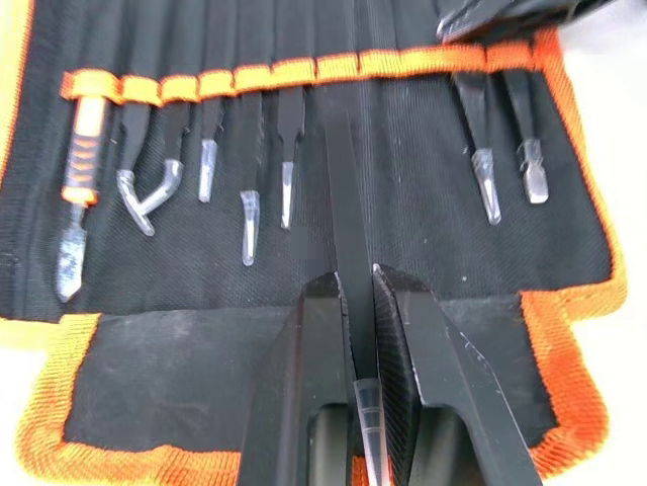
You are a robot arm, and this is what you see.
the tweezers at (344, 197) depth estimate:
11.6 centimetres
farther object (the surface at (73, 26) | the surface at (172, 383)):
the surface at (73, 26)
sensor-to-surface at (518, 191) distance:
12.6 centimetres
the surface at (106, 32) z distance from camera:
16.2 centimetres
